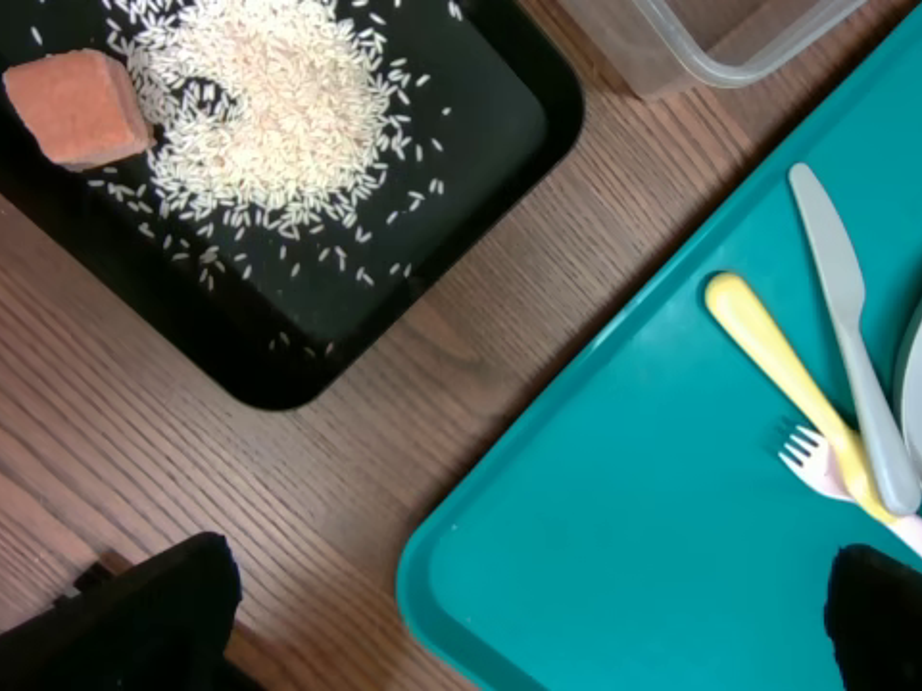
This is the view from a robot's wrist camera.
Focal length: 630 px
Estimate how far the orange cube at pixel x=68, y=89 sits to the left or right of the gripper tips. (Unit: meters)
0.176 meters to the left.

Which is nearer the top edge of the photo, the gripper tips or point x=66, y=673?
The gripper tips.

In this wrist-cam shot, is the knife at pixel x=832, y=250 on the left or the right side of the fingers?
Right.

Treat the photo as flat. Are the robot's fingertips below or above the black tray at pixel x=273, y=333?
Below.

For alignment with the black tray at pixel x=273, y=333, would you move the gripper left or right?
Left.

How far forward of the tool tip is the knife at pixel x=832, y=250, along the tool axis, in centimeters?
21.6 centimeters.

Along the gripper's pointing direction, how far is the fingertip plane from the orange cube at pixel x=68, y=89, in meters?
0.181 meters.

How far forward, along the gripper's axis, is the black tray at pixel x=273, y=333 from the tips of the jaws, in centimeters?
18.6 centimeters.

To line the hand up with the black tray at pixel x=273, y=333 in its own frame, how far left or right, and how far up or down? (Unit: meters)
0.118 meters to the left and 0.046 meters down.

